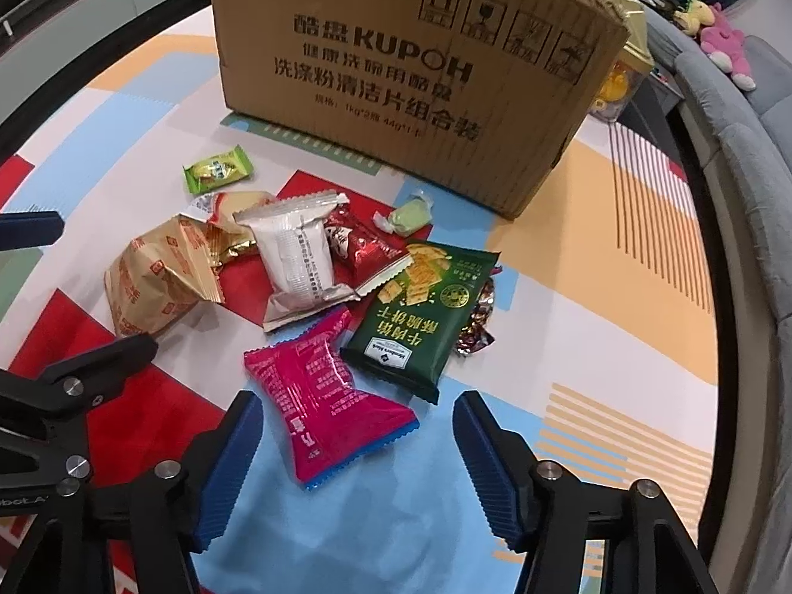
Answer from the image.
**Question:** if the fingers only open to 0.08m, is the dark green packet seen at (404,339) narrow enough for them? Yes or no?
**Answer:** yes

**Question:** Should the gold packet seen at (162,275) be moved right or left so that it lands in the horizontal middle of the photo?
**Answer:** right

**Question:** Keeping the gold packet seen at (162,275) where it is, which way must the dark green packet seen at (404,339) be moved to reach it, right or left?
**Answer:** left

